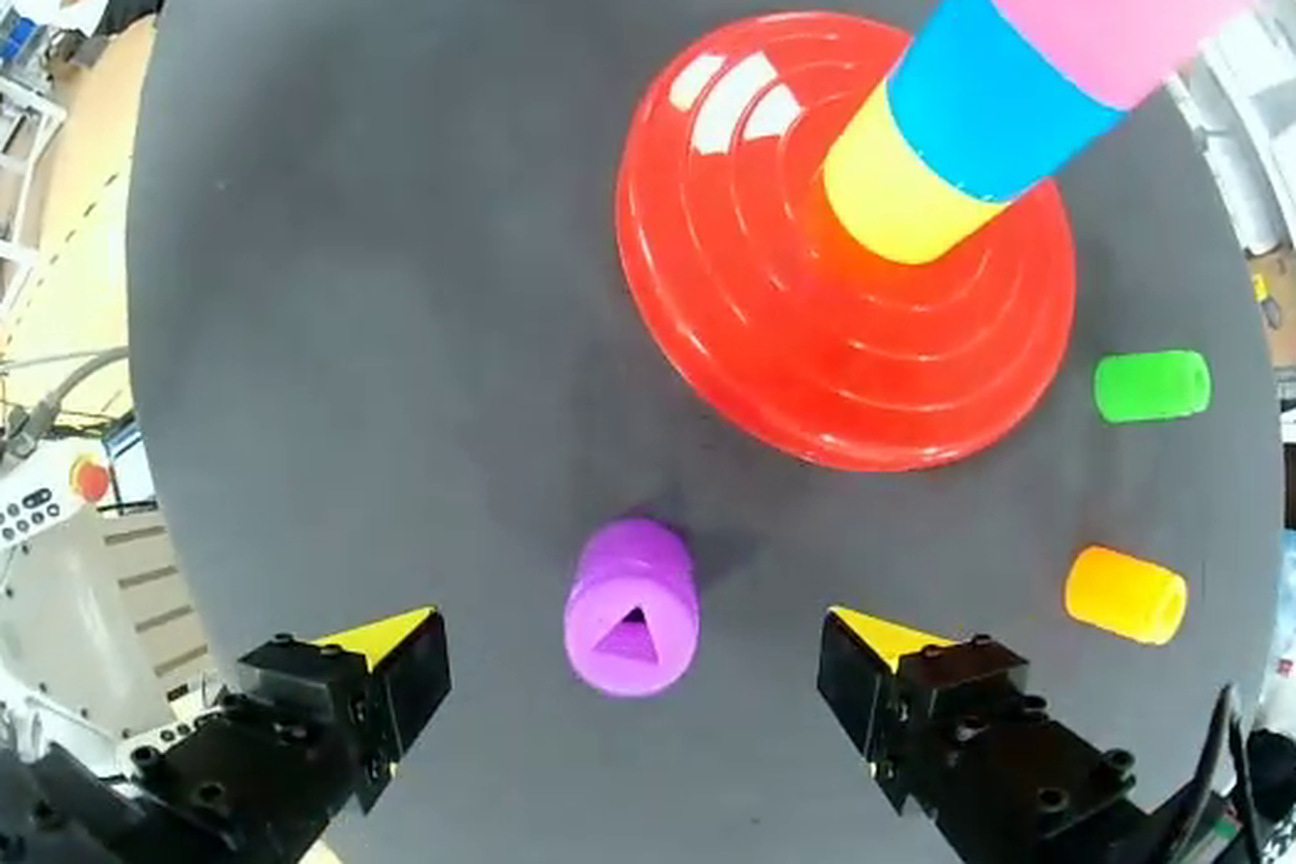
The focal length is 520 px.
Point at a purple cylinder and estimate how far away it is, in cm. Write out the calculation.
Pixel: (635, 598)
Edge pixels: (566, 607), (697, 607)
Apparent size = 697 - 566 = 131 px
Actual size: about 2.8 cm
Distance = focal length * actual size / apparent size = 520 * 2.8 / 131 = 11.1 cm
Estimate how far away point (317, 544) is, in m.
0.163
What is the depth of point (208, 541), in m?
0.164
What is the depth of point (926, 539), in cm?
16.0
